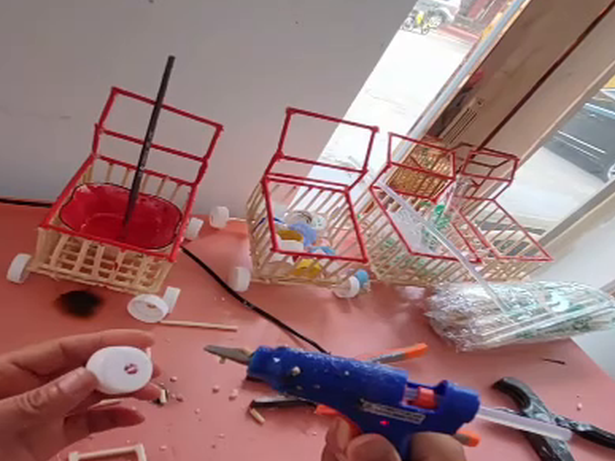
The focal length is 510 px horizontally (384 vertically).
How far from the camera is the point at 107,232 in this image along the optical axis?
1.385 ft

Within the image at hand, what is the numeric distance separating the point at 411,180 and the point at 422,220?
0.177 meters

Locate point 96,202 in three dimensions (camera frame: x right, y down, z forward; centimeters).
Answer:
(-18.2, -3.1, 43.6)

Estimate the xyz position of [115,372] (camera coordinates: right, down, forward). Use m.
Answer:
(-0.091, 0.088, 0.221)

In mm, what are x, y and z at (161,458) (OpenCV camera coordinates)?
(-95, 196, 294)

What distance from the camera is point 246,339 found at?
42.5 centimetres

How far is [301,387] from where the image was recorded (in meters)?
0.213

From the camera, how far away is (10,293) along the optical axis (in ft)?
1.251

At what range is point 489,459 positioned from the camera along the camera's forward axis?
0.403 m

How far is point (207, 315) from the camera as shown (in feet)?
1.427

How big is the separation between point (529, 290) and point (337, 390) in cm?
42.8

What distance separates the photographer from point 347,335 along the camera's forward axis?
0.491 meters

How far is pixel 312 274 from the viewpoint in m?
0.495

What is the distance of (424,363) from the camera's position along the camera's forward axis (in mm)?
491
